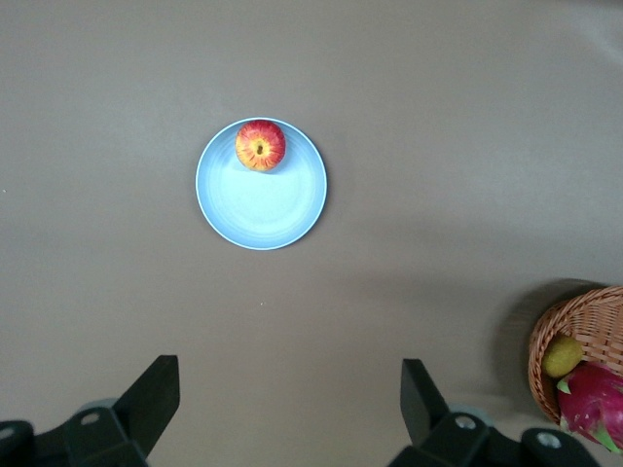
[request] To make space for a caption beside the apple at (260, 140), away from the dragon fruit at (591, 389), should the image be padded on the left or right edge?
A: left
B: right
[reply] A
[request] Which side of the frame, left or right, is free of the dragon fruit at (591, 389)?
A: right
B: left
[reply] B
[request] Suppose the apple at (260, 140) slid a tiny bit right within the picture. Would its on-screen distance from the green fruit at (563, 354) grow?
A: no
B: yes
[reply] A
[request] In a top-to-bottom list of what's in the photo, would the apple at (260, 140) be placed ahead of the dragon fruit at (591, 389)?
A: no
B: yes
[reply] B
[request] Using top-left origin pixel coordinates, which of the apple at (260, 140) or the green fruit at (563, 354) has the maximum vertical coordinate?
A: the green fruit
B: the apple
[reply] A
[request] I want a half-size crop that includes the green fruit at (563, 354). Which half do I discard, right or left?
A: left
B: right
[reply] A
